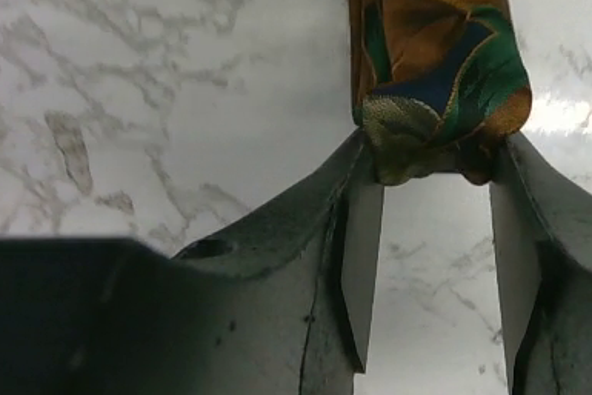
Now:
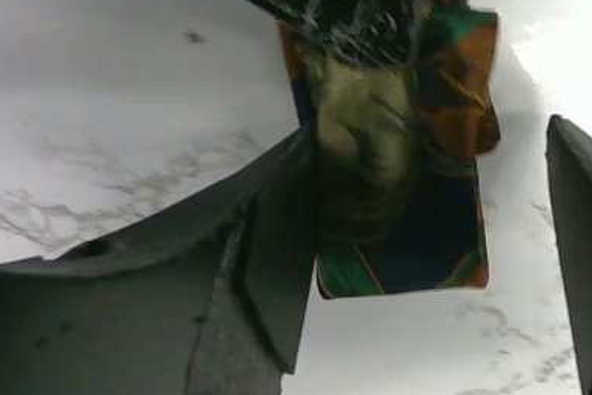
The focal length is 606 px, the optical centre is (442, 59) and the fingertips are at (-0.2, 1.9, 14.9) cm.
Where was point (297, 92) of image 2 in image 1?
out of view
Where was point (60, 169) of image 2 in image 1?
out of view
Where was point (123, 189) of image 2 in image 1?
[207, 0]
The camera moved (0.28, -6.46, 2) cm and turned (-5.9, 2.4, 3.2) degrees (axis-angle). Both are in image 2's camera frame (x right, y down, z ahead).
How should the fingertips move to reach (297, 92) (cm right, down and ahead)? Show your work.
In image 1: out of view, so can't triangulate
Estimated depth ≈ 13.8 cm
Right of the camera = (x - centre x) * depth / focal length = (297 - 442) * 13.8 / 606 = -3.3 cm
Down from the camera = (y - centre y) * depth / focal length = (92 - 59) * 13.8 / 606 = 0.8 cm
From the fingertips = (right, down, depth) - fingertips = (-3.3, 0.8, 13.8) - (-0.2, 1.9, 14.9) = (-3.1, -1.1, -1.1) cm
Between the fingers? maybe
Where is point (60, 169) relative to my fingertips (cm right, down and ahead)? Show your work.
In image 1: out of view, so can't triangulate
Estimated depth ≈ 14.8 cm
Right of the camera ≈ -9.5 cm
Down from the camera ≈ 2.7 cm
From the fingertips = (right, down, depth) - fingertips = (-9.5, 2.7, 14.8) - (-0.2, 1.9, 14.9) = (-9.3, 0.8, -0.1) cm
Between the fingers? no
